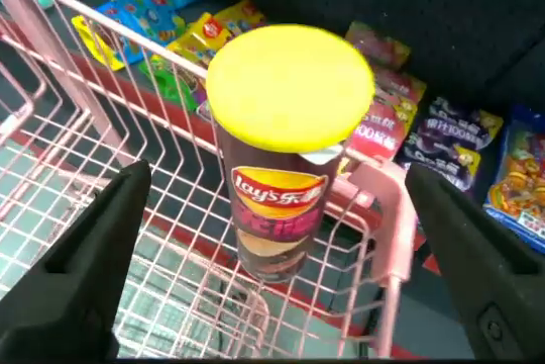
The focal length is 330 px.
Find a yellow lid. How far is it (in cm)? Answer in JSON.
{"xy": [291, 86], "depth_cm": 13.4}
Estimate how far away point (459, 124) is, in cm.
52.9
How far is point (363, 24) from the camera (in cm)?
55.4
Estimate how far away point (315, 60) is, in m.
0.141
